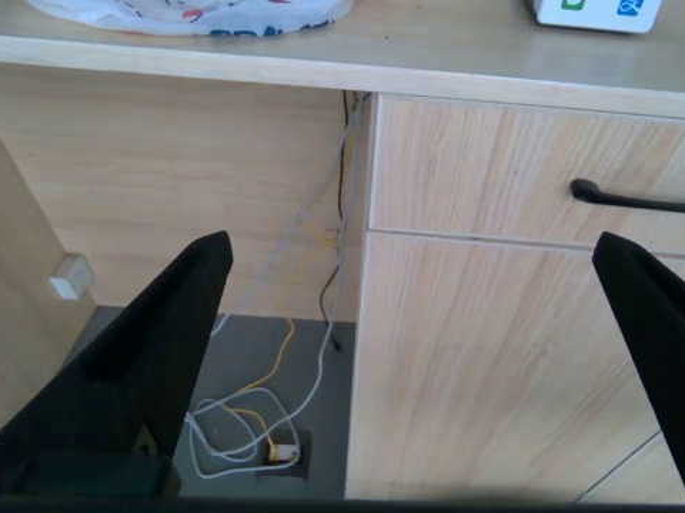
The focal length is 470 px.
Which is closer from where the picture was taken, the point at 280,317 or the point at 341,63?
the point at 341,63

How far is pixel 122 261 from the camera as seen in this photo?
4.069 feet

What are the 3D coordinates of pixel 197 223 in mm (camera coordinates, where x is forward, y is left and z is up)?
(1113, 324, 74)

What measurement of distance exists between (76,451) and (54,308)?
4.267 feet

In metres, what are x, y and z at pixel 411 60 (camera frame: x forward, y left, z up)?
(0.310, -0.046, 0.128)

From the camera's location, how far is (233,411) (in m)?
1.16

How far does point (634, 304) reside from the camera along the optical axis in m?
0.10

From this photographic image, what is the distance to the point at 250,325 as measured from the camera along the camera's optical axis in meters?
1.32

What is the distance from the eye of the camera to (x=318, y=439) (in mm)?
1115

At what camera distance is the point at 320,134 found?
0.90 metres

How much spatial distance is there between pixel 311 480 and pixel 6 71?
1.00m

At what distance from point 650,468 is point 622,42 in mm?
666

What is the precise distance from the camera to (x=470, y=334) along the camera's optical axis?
1.613 ft

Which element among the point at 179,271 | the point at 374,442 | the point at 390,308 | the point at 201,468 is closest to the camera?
the point at 179,271

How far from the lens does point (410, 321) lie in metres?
0.48

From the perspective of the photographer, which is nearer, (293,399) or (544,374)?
(544,374)

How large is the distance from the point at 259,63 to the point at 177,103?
673 millimetres

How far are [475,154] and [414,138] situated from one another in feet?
0.15

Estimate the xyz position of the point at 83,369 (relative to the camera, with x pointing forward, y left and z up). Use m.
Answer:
(0.085, 0.044, -0.020)

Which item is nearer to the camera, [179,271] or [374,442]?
[179,271]

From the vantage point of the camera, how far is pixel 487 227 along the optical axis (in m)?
0.38

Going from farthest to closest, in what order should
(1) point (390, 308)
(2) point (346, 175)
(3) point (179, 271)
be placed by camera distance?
(2) point (346, 175) → (1) point (390, 308) → (3) point (179, 271)

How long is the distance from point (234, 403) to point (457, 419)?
2.276 ft
